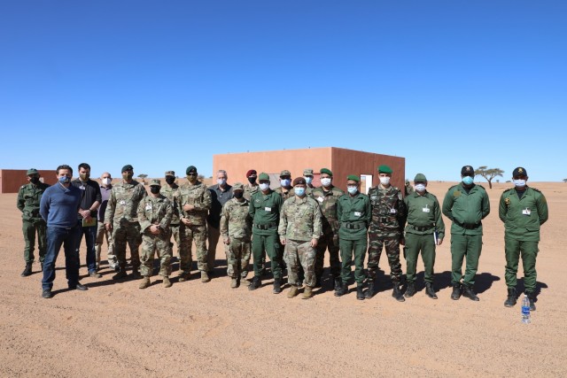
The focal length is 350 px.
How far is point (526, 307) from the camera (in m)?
4.387
